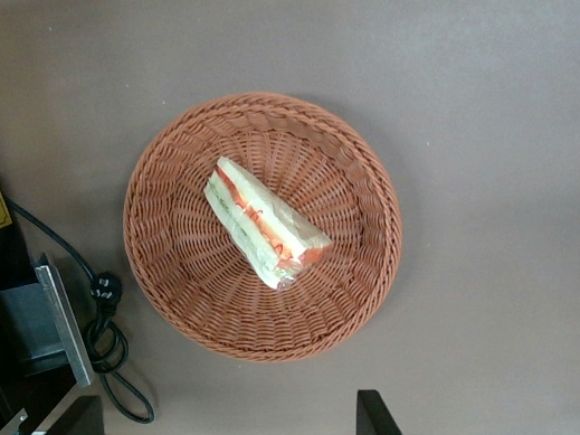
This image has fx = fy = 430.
need width of the round reddish-brown basket
Answer: around 11.4 inches
How far away does the sandwich sit from the point where this was shot?
Answer: around 15.6 inches
Depth estimate for the round reddish-brown basket, please.
Answer: around 20.1 inches
